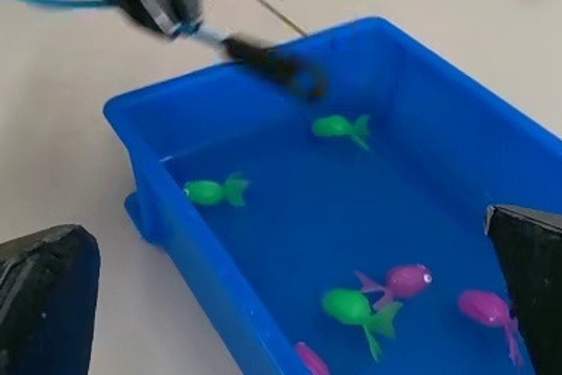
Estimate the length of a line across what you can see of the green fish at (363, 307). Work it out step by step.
Real size ≈ 3.1 cm
Edges: (344, 288), (392, 337)
Apparent size = √((392 - 344)² + (337 - 288)²) = 69 px
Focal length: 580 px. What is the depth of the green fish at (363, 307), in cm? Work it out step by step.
Depth = focal length × real size / apparent size = 580 × 3.1 / 69 = 26.1 cm
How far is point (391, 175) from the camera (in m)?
0.353
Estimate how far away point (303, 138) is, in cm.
37.4
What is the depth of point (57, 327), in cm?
7.3
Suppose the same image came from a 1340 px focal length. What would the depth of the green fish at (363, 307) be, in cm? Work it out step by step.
Depth = focal length × real size / apparent size = 1340 × 3.1 / 69 = 60.2 cm
